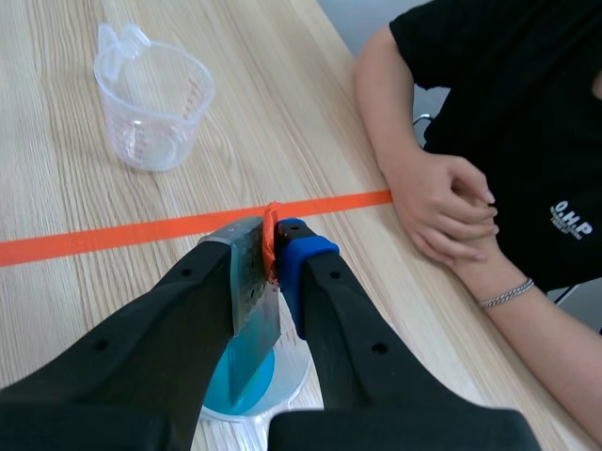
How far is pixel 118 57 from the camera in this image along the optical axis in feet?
1.04

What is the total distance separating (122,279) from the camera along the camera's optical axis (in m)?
0.29

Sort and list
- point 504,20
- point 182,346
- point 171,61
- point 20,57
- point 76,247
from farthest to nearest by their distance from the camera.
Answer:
point 504,20
point 20,57
point 171,61
point 76,247
point 182,346

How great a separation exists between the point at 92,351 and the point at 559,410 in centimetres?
51.1

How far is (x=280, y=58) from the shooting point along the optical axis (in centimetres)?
55.3

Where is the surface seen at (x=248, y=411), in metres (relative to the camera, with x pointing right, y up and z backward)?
(-0.038, -0.125, -0.242)

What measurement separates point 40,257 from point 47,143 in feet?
0.37

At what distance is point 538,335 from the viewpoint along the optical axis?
1.333ft

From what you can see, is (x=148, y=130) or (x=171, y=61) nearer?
(x=148, y=130)

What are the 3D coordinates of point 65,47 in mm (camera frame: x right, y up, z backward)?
(-259, 189, -390)

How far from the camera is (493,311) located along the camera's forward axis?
0.43 metres

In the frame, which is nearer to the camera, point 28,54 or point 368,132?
point 28,54

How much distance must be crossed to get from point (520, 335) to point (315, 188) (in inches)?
11.42

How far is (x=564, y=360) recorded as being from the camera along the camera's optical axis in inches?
15.62

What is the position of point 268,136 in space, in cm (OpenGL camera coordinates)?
(-4.6, 10.6, -45.0)

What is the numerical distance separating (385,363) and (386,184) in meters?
0.45

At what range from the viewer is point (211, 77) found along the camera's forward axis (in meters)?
0.33

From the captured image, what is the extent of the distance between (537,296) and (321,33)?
0.54 metres

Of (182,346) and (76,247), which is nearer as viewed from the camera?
(182,346)

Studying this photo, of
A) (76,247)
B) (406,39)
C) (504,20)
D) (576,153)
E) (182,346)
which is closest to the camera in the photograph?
(182,346)

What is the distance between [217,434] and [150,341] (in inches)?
9.37

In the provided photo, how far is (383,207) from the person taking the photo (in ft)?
1.54

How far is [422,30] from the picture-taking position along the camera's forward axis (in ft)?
1.74
